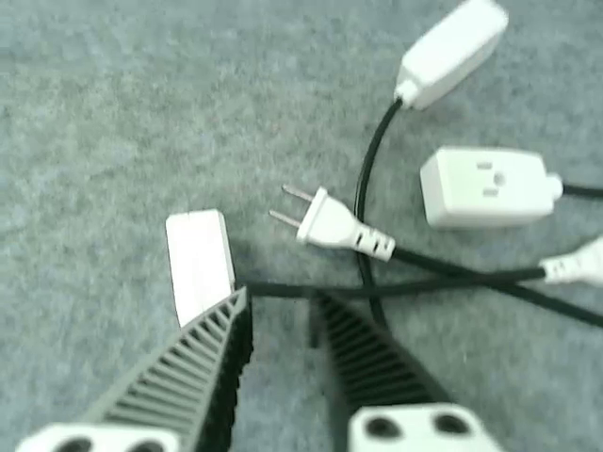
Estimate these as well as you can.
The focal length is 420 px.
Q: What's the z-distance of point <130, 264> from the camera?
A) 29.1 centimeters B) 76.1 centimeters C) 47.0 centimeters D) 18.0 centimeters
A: D)
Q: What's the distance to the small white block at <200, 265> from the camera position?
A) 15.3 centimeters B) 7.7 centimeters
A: A)
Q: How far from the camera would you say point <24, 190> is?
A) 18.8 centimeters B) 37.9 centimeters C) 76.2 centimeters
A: A)
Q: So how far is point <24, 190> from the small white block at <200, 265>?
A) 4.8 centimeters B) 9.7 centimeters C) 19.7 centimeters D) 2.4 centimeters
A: B)
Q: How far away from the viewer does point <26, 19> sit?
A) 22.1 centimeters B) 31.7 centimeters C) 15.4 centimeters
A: A)
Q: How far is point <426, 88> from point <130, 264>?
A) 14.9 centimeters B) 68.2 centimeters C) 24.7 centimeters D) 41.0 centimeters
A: A)
